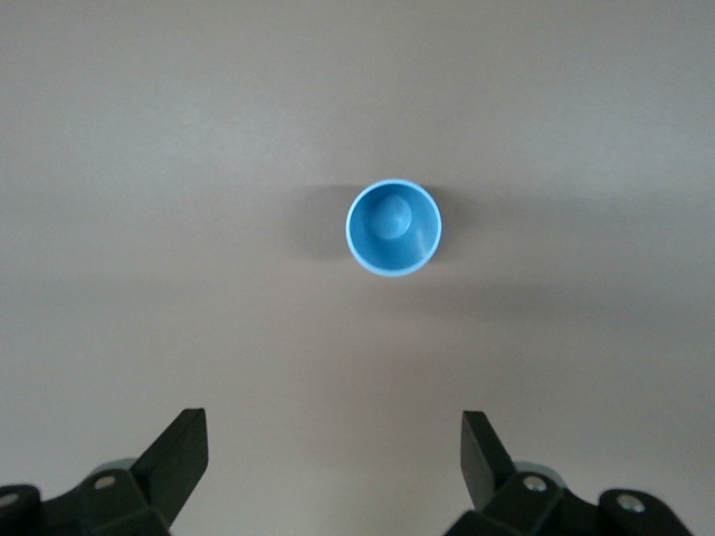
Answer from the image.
(1) i need the depth for the spot at (x=375, y=216)
1) 445 mm
2) 900 mm
3) 220 mm
4) 1820 mm
Solution: 1
(2) I need to know: is the spot at (x=478, y=266) over 580 mm from the camera?
1) Yes
2) No
Solution: 2
(3) What's the camera's distance to the spot at (x=588, y=505)?
1) 74 mm
2) 107 mm
Solution: 2
